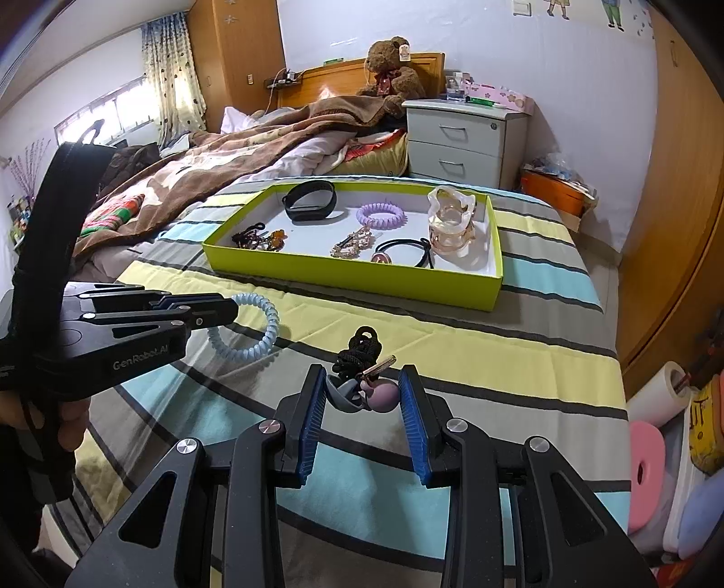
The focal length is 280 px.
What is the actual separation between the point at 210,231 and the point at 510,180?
3.562ft

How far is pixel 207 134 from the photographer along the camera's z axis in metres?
1.566

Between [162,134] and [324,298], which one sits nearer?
[324,298]

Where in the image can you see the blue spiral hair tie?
(259, 332)

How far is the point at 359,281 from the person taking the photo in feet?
0.701

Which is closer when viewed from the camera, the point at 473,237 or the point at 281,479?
the point at 281,479

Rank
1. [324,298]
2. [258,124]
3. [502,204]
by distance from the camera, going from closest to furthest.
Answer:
1. [324,298]
2. [502,204]
3. [258,124]

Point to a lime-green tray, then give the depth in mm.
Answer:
(353, 280), 215 mm

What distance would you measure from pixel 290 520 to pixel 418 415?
96mm

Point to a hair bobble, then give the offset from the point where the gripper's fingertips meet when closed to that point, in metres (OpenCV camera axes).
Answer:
(383, 395), offset (0.008, 0.001, -0.020)

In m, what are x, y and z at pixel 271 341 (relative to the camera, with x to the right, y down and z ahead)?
(-0.062, 0.026, 0.187)

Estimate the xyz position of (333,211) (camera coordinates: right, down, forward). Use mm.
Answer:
(-32, -112, 325)

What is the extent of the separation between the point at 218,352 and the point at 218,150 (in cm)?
153.0

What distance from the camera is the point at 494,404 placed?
5.68 inches

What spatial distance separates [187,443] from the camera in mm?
65

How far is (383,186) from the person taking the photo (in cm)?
30.4

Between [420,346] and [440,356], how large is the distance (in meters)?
0.015

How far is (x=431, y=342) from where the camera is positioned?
182 millimetres

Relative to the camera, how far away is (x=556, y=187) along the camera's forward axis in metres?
0.842

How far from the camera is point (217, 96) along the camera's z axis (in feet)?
5.253
